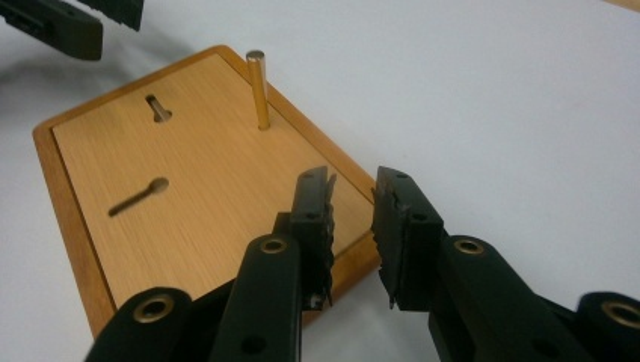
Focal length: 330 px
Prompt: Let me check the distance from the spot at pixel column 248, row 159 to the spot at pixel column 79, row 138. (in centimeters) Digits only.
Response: 9.5

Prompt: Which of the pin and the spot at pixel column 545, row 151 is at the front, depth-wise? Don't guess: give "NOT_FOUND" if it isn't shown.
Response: pin

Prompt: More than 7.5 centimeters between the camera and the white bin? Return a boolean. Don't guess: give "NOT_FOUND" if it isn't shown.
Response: NOT_FOUND

